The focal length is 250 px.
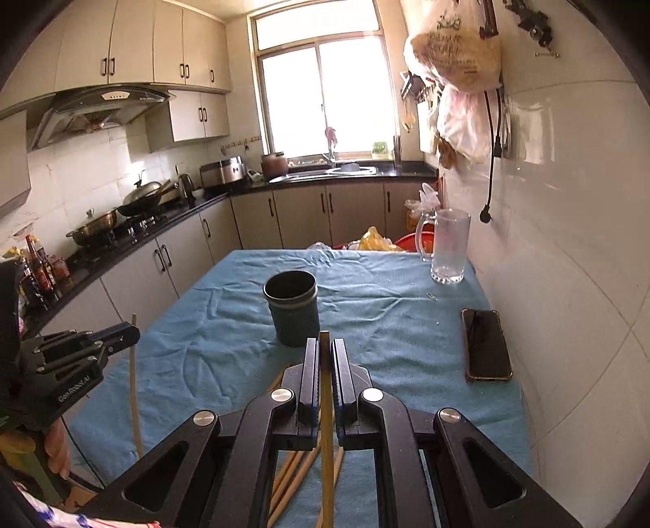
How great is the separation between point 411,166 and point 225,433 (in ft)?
6.349

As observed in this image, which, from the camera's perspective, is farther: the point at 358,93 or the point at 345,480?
the point at 358,93

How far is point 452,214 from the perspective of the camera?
47.9cm

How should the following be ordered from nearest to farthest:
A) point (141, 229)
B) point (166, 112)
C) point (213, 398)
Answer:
point (213, 398) → point (141, 229) → point (166, 112)

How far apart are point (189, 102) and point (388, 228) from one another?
1775 mm

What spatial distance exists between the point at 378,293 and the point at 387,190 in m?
1.118

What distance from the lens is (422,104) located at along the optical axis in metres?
1.249

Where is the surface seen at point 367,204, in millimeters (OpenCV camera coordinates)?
(293, -479, 1496)

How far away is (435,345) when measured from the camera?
365mm

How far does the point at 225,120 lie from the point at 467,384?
2479 mm

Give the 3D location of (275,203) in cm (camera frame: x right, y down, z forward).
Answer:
(-31.2, -53.3, 163.9)

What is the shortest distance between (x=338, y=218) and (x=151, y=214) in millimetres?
1215

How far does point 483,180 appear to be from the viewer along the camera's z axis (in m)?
0.632

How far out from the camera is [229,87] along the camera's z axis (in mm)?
1637

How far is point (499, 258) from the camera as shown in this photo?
0.567 meters

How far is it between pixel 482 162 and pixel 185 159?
2.210 meters

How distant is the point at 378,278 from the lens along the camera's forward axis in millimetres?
554

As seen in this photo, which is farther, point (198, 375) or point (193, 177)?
point (193, 177)

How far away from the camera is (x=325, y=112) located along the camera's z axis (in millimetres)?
1767

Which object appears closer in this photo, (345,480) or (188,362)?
(345,480)

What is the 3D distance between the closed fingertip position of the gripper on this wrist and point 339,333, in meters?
0.295

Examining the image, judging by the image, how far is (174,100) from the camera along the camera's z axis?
3.898ft

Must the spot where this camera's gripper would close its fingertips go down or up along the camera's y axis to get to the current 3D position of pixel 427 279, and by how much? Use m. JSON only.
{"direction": "up", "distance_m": 0.040}

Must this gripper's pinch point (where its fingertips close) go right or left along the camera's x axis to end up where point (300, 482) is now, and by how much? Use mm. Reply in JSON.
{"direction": "left", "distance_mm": 24}

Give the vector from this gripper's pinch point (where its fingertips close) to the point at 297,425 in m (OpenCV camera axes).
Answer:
(-0.008, 0.006, -0.065)

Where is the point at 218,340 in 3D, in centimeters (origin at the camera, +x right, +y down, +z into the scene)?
(-18.9, 11.0, 42.6)

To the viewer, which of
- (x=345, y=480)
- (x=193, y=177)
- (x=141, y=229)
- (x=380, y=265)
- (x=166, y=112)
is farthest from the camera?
(x=193, y=177)
